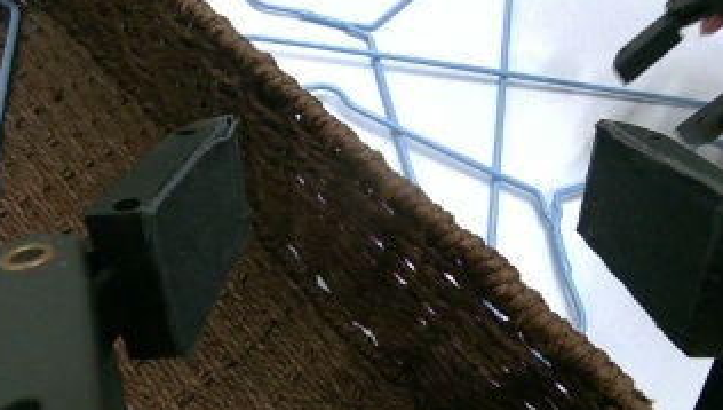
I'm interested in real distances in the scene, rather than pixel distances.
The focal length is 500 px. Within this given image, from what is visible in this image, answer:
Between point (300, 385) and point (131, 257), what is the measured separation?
16.0cm

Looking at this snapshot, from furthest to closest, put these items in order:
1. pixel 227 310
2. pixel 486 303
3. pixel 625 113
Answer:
pixel 625 113, pixel 227 310, pixel 486 303

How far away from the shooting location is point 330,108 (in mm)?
310

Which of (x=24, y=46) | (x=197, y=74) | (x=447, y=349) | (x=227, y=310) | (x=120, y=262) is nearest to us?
(x=120, y=262)

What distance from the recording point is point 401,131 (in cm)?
30.7

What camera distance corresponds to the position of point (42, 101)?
10.99 inches

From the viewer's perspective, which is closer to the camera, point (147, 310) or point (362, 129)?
point (147, 310)

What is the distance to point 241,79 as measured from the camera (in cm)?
17.0

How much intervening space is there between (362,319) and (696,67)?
0.359 metres

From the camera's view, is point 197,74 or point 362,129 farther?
point 362,129

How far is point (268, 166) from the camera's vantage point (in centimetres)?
19.8

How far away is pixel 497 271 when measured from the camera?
0.425 feet

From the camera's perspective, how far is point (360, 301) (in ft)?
0.690

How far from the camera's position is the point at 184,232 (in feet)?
0.277

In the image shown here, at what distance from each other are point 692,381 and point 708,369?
0.048ft

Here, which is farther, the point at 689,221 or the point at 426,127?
the point at 426,127

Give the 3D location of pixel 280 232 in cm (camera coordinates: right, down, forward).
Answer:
(-3.8, 1.3, 24.1)

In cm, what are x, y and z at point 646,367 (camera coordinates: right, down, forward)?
(14.8, 8.5, 25.1)

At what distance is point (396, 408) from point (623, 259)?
151 mm

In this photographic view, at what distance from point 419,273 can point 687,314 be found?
0.085 m

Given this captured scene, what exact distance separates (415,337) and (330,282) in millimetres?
55

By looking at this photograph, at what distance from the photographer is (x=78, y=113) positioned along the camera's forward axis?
0.278 metres

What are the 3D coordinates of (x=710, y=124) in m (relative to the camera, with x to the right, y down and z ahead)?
(0.181, -0.041, 0.246)
